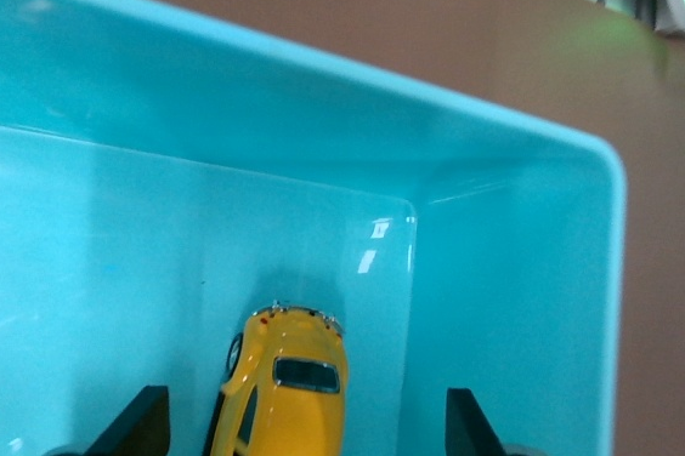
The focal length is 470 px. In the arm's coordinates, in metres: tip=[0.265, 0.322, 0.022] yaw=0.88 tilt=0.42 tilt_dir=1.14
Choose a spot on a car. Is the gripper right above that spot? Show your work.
Car: at (287, 410)
Spot straight below the gripper: (309, 397)
Gap right in the picture ≈ -0.009 m
Gap up in the picture ≈ -0.001 m
Picture right, in the arm's axes = (cos(yaw), sin(yaw)) = (cos(0.88), sin(0.88)) = (0.637, 0.771)
Picture up, in the arm's axes = (-sin(yaw), cos(yaw)) = (-0.771, 0.637)
Move = gap right * picture right + gap up * picture up = -0.009 * (0.637, 0.771) + (-0.001) * (-0.771, 0.637) = (-0.005, -0.008) m
Goal = tip + move = (0.265, 0.322) + (-0.005, -0.008) = (0.260, 0.314) m
Distance to move = sqrt((-0.005)^2 + (-0.008)^2) = 0.009 m
Lined up (within 0.02 m)? 0.009 < 0.02, so yes
